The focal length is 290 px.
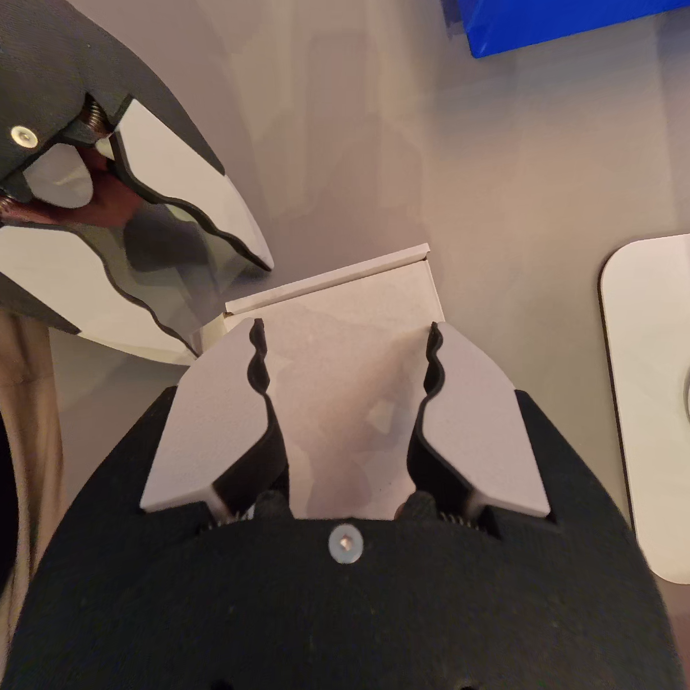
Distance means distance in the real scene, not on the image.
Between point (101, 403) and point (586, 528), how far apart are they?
24.9 cm

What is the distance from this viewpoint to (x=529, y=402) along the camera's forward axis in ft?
0.274

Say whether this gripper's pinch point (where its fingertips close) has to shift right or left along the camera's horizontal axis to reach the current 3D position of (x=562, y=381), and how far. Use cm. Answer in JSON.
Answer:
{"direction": "right", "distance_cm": 14.6}

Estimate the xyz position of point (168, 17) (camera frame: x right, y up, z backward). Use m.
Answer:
(-0.118, 0.219, -0.193)

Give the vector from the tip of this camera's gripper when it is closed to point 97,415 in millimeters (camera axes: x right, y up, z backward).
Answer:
(-165, -57, -49)

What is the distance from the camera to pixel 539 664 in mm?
38

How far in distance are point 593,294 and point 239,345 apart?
0.227 meters

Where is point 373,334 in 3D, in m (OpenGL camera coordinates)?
(0.014, 0.005, -0.141)

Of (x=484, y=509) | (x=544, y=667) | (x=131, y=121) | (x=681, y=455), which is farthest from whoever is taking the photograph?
(x=681, y=455)

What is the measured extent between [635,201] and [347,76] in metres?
0.211

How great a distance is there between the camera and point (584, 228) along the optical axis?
19.5cm

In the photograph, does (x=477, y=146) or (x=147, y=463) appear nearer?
(x=147, y=463)

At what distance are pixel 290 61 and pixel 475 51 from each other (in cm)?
12.2

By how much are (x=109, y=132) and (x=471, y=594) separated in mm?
182

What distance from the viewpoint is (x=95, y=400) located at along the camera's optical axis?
0.192 m

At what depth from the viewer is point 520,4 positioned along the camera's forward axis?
0.524 ft

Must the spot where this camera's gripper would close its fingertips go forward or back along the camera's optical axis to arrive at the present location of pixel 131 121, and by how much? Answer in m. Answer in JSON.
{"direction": "back", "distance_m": 0.029}

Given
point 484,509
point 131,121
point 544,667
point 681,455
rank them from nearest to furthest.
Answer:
point 544,667 → point 484,509 → point 131,121 → point 681,455

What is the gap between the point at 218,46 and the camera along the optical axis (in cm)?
19.4

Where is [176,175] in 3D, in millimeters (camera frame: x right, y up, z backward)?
(-75, 76, -129)

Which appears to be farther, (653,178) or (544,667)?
(653,178)

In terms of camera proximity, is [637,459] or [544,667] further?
[637,459]

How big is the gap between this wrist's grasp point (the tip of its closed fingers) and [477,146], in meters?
0.161

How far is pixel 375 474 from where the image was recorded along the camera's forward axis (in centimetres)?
13.9

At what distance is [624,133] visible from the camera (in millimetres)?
195

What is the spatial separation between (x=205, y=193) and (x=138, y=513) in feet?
0.446

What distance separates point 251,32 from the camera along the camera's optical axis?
19.4 centimetres
